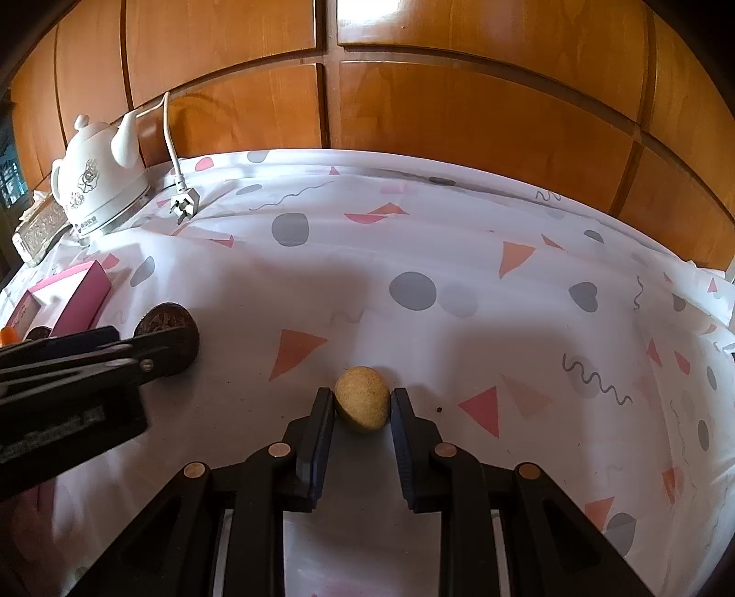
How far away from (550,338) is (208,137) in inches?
18.58

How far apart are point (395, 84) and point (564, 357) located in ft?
1.004

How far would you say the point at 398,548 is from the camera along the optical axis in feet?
0.281

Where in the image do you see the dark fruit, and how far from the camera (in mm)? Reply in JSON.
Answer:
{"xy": [168, 322], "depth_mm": 129}

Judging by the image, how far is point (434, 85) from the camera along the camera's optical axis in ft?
0.712

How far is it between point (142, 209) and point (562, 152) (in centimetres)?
55.1

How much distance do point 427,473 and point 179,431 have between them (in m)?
0.116

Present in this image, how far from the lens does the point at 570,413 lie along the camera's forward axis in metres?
0.121

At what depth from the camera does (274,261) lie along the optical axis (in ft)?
0.631

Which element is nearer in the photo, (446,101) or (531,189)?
(446,101)

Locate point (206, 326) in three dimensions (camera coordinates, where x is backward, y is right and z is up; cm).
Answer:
(-15.4, -9.4, -0.3)

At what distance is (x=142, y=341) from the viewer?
9.4 cm

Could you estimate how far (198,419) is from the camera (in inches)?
4.62

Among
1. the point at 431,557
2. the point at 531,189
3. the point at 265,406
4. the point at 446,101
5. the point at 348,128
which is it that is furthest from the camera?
the point at 348,128

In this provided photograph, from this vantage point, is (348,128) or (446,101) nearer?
(446,101)

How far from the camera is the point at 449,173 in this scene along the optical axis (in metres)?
0.274

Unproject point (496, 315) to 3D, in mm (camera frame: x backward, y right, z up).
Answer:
(-166, 86, 4)

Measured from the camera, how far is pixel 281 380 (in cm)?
13.5

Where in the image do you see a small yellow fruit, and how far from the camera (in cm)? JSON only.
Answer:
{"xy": [362, 397], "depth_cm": 10.9}
